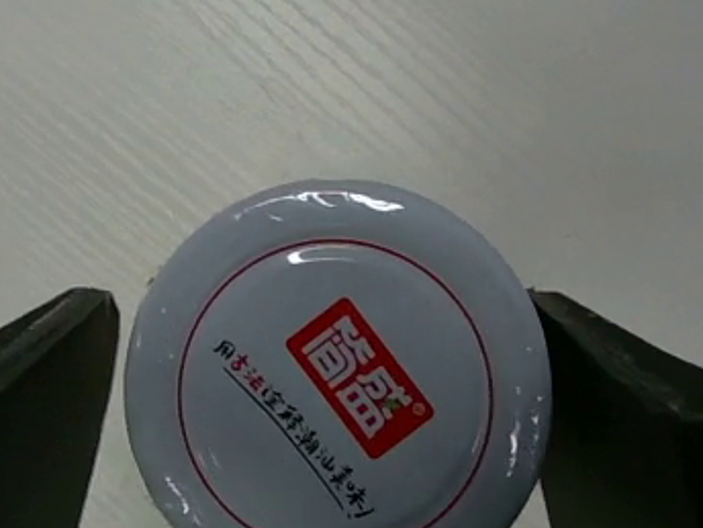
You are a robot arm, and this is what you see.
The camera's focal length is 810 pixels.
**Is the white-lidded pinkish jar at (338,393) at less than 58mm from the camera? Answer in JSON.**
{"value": false}

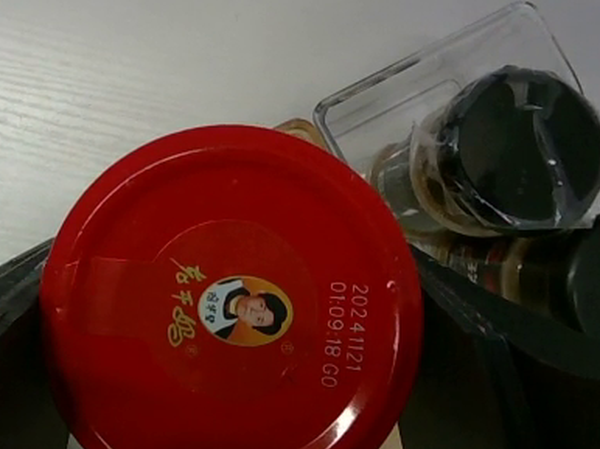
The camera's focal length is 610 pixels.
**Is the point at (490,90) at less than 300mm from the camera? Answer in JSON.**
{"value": true}

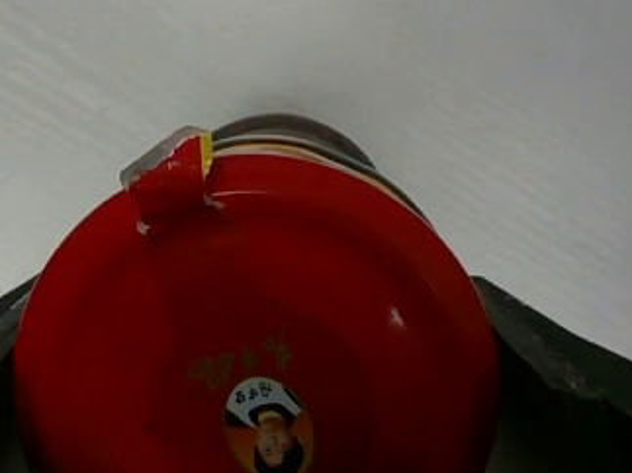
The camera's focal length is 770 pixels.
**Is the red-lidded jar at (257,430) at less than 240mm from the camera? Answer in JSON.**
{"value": true}

